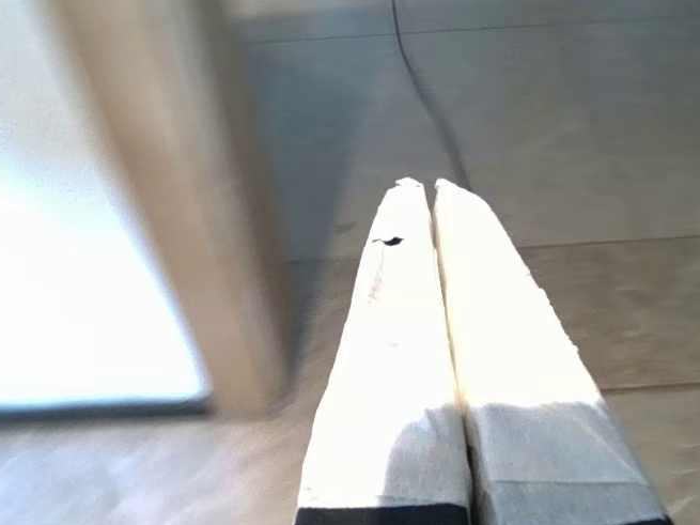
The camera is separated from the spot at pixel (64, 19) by 0.454 metres.
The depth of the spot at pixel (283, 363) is 0.925 metres.
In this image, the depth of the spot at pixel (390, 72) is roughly 1.399 metres.
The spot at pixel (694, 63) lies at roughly 1.354 metres from the camera.
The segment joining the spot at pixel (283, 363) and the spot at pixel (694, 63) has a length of 1.031 metres.
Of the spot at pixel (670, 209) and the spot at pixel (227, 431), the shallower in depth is the spot at pixel (227, 431).
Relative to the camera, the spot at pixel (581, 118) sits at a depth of 1.271 metres.
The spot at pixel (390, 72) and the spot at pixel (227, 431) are 0.819 metres apart.
